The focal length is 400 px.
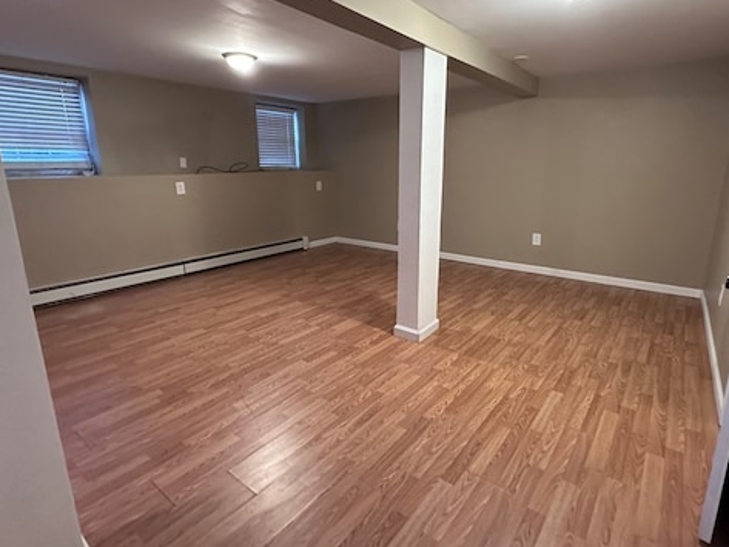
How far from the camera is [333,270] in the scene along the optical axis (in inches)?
182

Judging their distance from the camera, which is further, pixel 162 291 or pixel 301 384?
pixel 162 291

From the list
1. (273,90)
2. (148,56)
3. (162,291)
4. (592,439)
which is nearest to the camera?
(592,439)

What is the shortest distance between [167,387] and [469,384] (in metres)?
1.68

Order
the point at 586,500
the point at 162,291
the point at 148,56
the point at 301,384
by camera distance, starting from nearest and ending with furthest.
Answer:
the point at 586,500 → the point at 301,384 → the point at 148,56 → the point at 162,291

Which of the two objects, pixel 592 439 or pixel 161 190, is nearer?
pixel 592 439

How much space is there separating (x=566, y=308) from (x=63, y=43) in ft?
14.4

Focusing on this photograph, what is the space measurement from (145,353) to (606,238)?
4115 millimetres

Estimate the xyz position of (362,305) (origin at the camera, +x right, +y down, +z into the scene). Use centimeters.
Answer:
(0, 27, 352)

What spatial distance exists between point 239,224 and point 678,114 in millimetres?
4547

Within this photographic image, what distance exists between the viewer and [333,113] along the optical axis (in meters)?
5.69

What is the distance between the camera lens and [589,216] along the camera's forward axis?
12.9 feet

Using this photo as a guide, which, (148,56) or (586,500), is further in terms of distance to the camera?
(148,56)

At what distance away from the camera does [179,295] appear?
3831mm

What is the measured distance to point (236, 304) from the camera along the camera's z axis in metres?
3.57

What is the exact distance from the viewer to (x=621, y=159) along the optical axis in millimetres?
3641

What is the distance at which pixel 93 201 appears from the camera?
370cm

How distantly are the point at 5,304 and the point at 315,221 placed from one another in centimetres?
476

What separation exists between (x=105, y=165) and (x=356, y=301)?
9.56 ft

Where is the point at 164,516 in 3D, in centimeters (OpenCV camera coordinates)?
(-71, 86, 151)

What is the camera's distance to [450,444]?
1822 mm

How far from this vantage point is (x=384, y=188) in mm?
5432

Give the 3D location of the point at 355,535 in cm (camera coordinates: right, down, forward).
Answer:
(-3, 88, 141)
